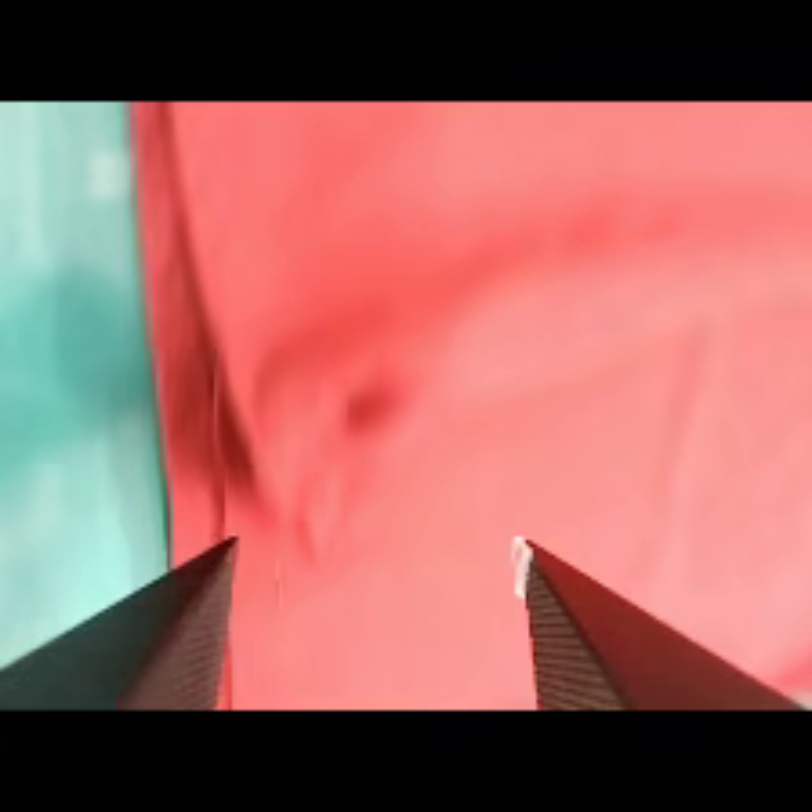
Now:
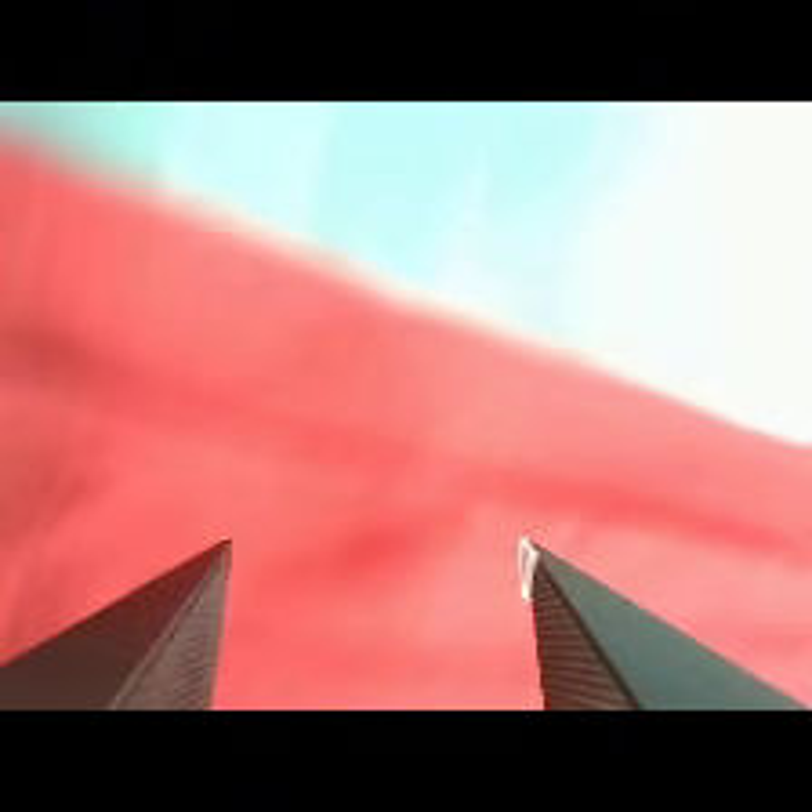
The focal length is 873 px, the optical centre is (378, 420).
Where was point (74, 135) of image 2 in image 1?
out of view
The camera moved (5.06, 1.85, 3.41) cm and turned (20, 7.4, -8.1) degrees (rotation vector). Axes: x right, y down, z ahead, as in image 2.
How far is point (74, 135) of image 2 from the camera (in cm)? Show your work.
Match in image 1: out of view, so can't triangulate
Depth ≈ 18.8 cm
